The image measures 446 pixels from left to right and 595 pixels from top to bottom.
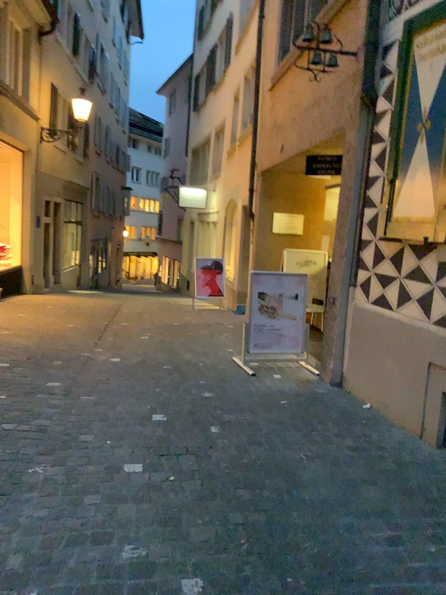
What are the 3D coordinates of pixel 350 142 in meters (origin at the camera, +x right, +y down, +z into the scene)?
(1.16, -1.34, 4.43)

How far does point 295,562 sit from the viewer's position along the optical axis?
2037 mm

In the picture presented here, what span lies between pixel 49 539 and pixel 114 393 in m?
1.99

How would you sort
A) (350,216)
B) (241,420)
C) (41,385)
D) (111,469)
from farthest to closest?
1. (350,216)
2. (41,385)
3. (241,420)
4. (111,469)

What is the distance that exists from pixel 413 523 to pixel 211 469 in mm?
1070

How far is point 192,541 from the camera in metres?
2.12

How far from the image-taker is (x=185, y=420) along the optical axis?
3.55 m

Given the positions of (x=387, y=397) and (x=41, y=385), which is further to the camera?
(x=41, y=385)

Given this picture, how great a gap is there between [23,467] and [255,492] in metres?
1.28

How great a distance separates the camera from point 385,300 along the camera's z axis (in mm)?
3926

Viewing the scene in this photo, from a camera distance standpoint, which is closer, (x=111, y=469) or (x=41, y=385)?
(x=111, y=469)

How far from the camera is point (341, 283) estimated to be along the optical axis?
4574 millimetres

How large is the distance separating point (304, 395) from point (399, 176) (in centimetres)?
198

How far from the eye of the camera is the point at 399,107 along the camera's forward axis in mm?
3766

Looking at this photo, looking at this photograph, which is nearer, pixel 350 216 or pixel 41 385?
pixel 41 385

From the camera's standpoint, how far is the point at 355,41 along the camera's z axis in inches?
177

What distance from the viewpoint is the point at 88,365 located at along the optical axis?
4844mm

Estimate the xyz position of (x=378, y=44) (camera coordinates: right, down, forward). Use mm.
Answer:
(1316, -2074, 4141)

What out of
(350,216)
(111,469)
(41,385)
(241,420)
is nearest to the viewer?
(111,469)

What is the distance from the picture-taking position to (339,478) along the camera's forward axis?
2.75m

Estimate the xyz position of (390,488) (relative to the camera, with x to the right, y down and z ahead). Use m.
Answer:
(0.92, 1.08, 2.69)

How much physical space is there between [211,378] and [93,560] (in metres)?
2.79

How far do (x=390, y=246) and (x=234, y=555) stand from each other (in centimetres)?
266
